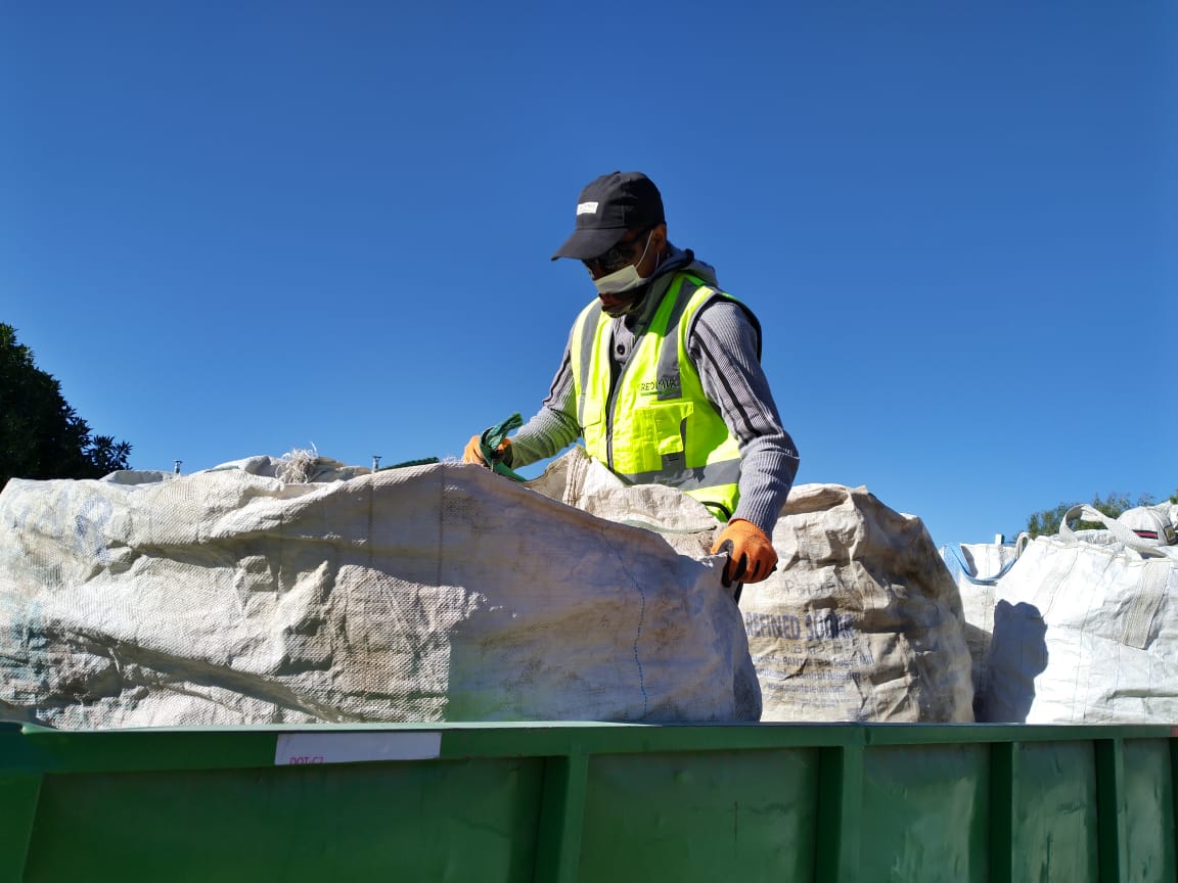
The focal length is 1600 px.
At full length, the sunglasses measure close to sixteen centimetres.
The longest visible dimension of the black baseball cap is twenty-seven centimetres.
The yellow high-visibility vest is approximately fifty-four centimetres in width.
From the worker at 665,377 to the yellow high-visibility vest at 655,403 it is six centimetres.
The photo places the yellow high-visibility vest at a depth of three hundred forty-five centimetres.
